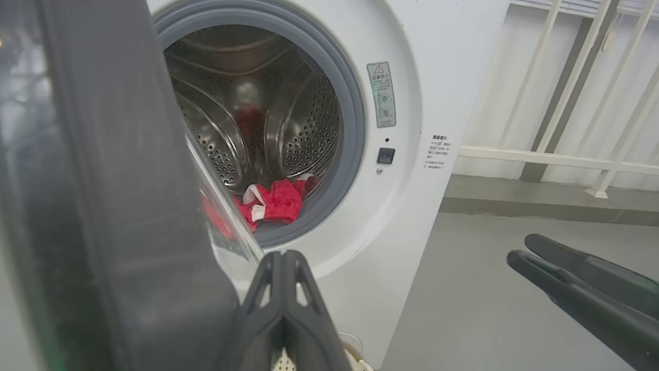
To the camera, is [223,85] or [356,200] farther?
[223,85]

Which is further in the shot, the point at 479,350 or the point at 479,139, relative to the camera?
the point at 479,139

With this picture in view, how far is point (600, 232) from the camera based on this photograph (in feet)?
5.286

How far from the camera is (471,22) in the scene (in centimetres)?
44.8

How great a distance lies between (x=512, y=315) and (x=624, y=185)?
1.372 metres

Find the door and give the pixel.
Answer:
[98,206]

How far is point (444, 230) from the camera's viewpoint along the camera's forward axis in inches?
55.06

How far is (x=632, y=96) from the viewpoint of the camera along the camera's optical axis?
1.732 meters

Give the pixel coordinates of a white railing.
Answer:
(655, 84)

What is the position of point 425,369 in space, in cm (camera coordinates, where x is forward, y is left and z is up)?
(75.5, -21.7, -41.4)

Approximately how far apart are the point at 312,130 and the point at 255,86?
0.558 ft

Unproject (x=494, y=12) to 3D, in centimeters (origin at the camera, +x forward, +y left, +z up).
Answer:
(44.8, -19.0, 19.9)

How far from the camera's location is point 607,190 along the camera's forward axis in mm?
1869

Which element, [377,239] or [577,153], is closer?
[377,239]

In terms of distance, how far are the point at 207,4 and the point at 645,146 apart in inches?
85.57

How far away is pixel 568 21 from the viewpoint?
1610 millimetres

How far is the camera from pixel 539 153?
5.778ft

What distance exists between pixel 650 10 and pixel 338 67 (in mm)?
1762

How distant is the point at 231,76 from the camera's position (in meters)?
0.777
